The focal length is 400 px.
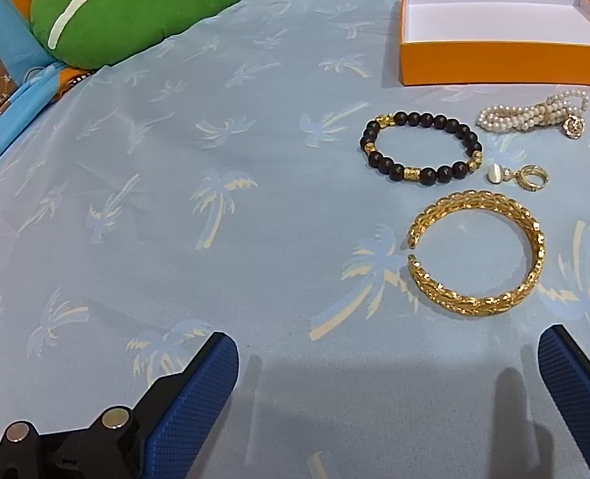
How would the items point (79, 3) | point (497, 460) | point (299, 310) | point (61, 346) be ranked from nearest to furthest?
point (497, 460) → point (299, 310) → point (61, 346) → point (79, 3)

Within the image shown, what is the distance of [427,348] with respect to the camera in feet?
0.432

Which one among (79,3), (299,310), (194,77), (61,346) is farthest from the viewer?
(79,3)

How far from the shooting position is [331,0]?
0.425 meters

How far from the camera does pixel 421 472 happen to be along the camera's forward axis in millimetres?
105

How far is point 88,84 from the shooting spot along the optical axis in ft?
1.507

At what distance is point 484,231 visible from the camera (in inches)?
6.18

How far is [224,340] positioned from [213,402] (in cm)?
2.0

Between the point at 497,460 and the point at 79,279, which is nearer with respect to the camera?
the point at 497,460

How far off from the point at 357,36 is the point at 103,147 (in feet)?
0.830

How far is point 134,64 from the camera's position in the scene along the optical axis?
461 mm

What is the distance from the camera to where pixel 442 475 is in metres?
0.102

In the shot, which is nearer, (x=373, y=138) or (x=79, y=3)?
(x=373, y=138)

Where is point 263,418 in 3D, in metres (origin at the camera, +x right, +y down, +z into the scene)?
(-0.014, 0.063, 0.132)

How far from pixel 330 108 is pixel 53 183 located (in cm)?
24.4

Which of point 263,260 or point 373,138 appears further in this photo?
point 373,138

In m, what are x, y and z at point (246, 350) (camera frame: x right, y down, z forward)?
(-0.020, 0.043, 0.153)

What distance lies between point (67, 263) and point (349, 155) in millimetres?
185

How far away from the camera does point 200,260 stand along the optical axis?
192 mm

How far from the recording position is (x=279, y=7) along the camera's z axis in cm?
45.2

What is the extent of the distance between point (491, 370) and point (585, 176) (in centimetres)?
11.7

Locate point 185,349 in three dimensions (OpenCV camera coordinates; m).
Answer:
(-0.048, 0.046, 0.160)

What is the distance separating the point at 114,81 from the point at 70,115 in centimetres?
7.0
